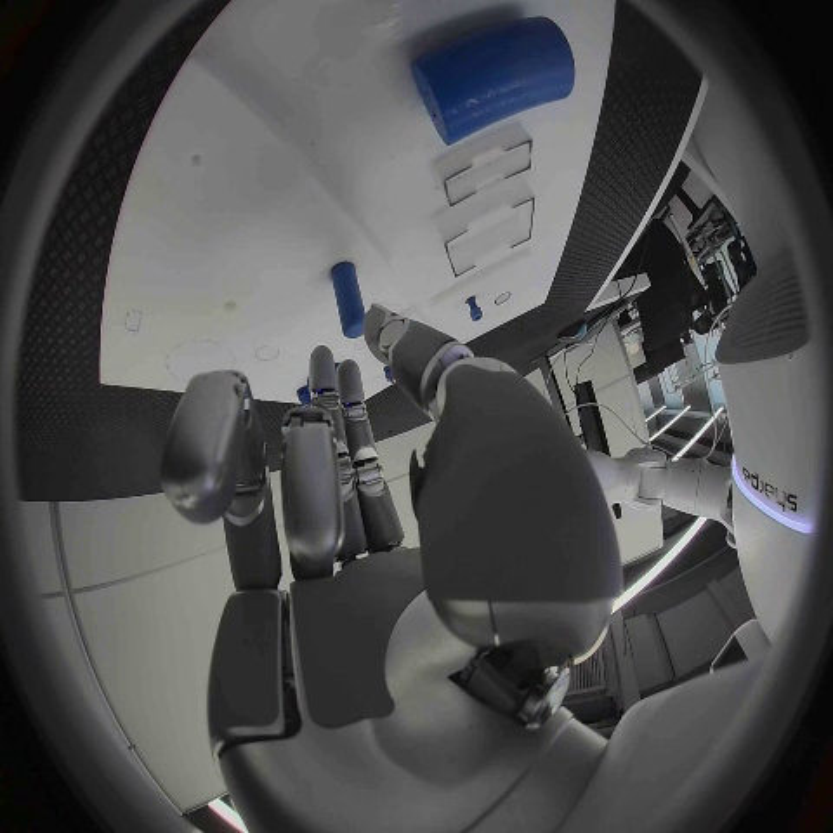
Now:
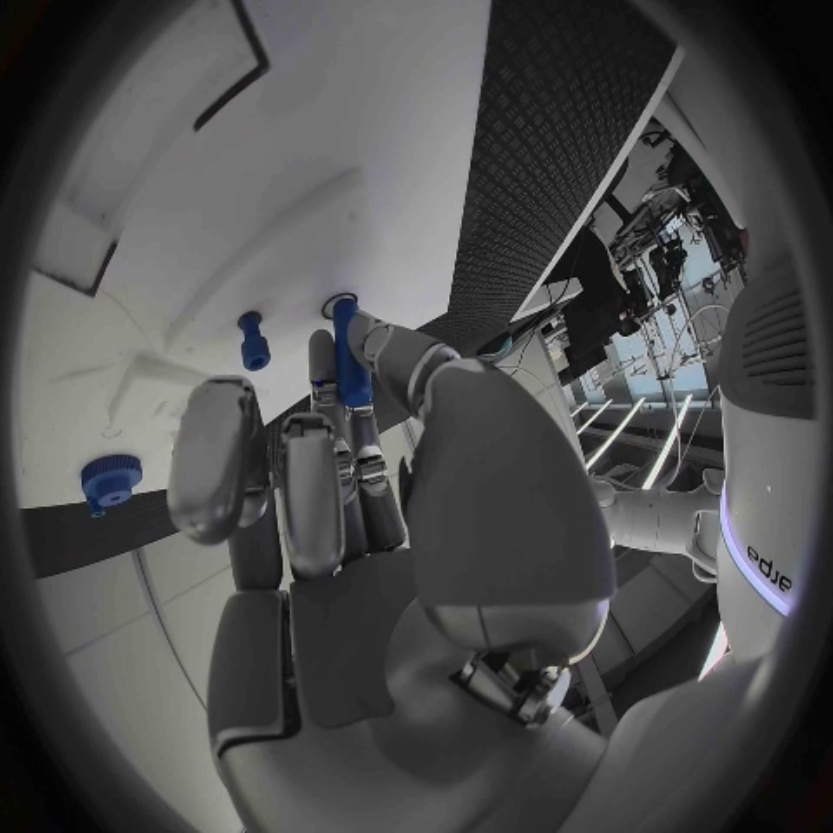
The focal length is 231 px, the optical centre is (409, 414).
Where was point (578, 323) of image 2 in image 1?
[652, 318]
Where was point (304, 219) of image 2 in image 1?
[504, 260]
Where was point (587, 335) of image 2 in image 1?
[662, 331]
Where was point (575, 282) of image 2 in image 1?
[643, 277]
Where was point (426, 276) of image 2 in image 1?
[537, 282]
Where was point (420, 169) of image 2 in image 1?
[545, 242]
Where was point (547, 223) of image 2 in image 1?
[606, 249]
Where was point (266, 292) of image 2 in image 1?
[480, 285]
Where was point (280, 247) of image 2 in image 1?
[493, 269]
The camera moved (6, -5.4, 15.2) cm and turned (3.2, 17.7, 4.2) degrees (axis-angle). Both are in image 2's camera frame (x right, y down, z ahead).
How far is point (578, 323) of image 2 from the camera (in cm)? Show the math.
Match in image 1: (652, 318)
Lens distortion: too large to triangulate
Depth by eye ≈ 87.9 cm
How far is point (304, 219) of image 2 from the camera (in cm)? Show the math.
Match in image 1: (504, 260)
Lens distortion: too large to triangulate
Depth by eye ≈ 7.2 cm
